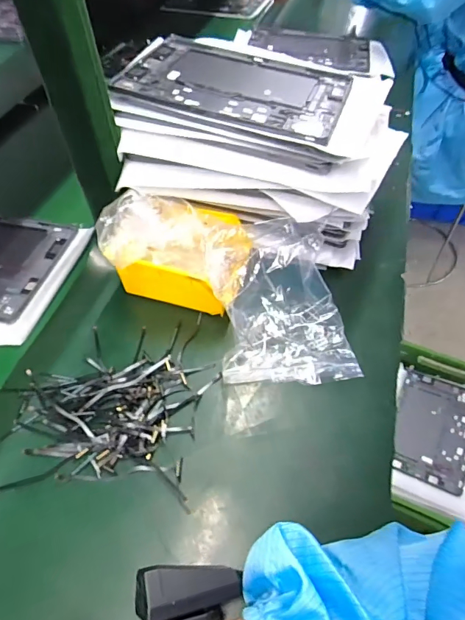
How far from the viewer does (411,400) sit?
3.096ft

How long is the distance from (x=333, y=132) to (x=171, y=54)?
251 mm

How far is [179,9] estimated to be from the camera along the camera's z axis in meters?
1.105

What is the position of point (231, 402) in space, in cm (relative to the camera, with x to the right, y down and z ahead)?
(-0.1, 9.3, 41.1)

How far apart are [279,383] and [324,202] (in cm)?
20.0

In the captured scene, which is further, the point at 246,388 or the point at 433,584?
the point at 246,388

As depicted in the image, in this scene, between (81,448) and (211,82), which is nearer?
(81,448)

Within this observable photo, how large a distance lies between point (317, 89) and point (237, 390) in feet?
1.202

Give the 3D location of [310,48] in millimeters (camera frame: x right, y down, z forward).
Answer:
(163, -550, 863)

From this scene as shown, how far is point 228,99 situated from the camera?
46.6cm

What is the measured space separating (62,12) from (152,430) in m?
0.364

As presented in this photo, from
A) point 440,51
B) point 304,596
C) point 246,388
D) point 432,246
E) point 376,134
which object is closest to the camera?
point 304,596

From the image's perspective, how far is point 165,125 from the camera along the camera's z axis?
45.7 centimetres

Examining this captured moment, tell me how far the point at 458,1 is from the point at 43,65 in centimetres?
85.2

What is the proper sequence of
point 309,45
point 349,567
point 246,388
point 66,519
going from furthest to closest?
point 309,45
point 246,388
point 66,519
point 349,567

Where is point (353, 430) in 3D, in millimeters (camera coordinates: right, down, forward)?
(120, 119, 406)

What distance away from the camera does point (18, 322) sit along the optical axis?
1.550 feet

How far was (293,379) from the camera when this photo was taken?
0.415 m

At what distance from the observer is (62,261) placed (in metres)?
0.526

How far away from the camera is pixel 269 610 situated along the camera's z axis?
0.879 ft

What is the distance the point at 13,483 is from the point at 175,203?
31.3 cm

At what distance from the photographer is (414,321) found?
1.523m

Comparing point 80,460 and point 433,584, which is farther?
point 80,460
